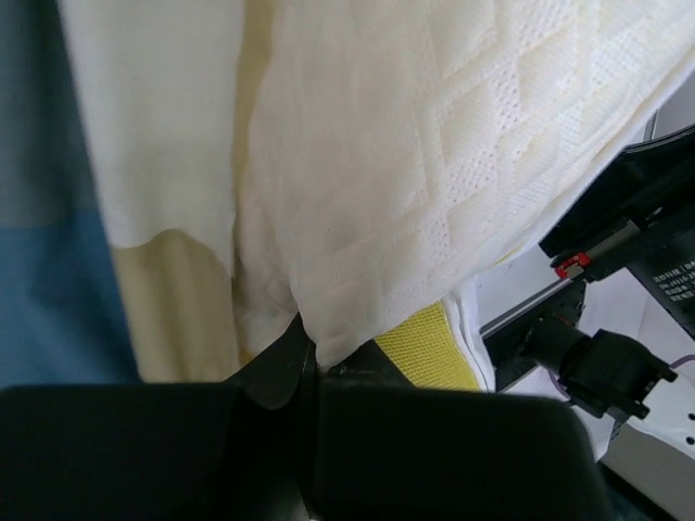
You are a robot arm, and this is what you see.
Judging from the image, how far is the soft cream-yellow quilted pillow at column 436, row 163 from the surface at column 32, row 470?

My estimate is 8.0 centimetres.

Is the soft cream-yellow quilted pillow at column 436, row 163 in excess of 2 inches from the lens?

yes

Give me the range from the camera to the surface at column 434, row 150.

Roughly 8.8 centimetres.

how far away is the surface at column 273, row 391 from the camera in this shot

Estimated at 7.4 centimetres.

